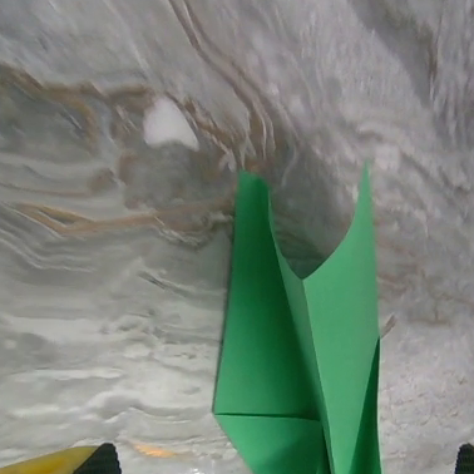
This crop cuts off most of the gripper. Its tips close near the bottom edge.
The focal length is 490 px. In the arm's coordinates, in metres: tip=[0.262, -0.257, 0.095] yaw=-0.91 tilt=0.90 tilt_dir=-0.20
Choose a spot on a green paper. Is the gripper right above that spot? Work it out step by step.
Green paper: at (295, 405)
Where the gripper would land: (100, 417)
Error right in the image ≈ 0.085 m
Error up in the image ≈ -0.005 m, ignoring height (the point only appears above the landing spot because of the viewpoint)
Image right, in the arm's axes = (cos(yaw), sin(yaw)) = (cos(-0.91), sin(-0.91)) = (0.614, -0.790)
Image up, in the arm's axes = (-sin(yaw), cos(yaw)) = (0.790, 0.614)
Move = error right * image right + error up * image up = 0.085 * (0.614, -0.790) + (-0.005) * (0.790, 0.614) = (0.048, -0.070) m
New position = tip + move = (0.262, -0.257) + (0.048, -0.070) = (0.310, -0.327) m
Distance to move = sqrt(0.048^2 + (-0.070)^2) = 0.085 m
Lined up (within 0.02 m)? 0.085 >= 0.02, so no
